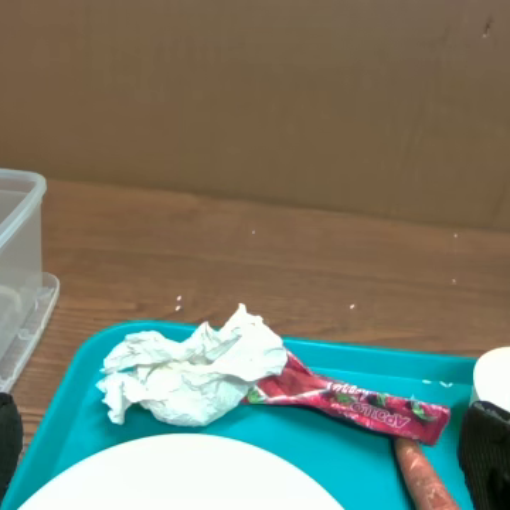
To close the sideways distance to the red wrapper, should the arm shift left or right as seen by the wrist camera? right
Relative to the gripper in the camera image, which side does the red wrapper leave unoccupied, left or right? left
